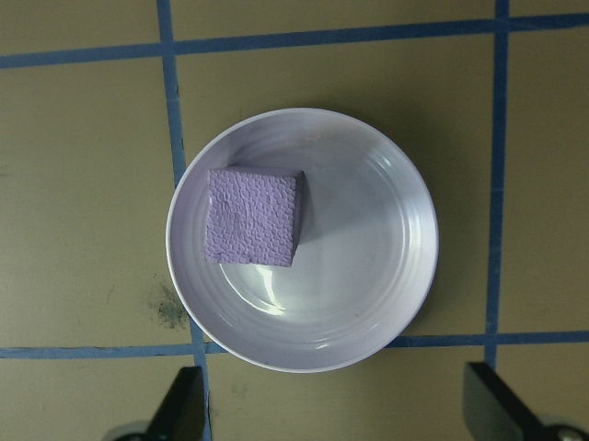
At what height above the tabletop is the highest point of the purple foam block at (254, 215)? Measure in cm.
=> Its top is 6.7 cm up.
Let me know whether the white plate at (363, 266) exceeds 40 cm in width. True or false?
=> False
